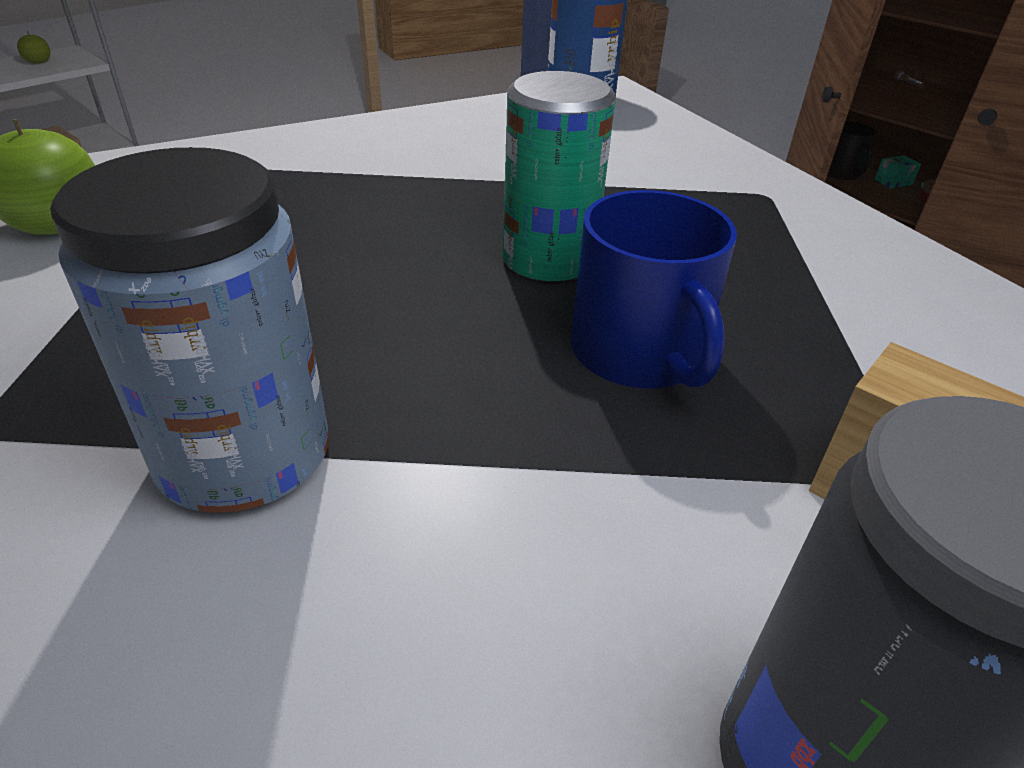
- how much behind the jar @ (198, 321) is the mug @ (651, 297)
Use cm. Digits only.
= 11.1
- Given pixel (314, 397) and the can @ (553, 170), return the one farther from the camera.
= can @ (553, 170)
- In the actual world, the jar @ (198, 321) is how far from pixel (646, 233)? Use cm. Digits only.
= 27.0
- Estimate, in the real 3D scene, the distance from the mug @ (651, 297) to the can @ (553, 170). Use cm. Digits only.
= 11.5
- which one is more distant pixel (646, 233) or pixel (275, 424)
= pixel (646, 233)
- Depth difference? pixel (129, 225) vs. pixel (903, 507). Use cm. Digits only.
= 9.2
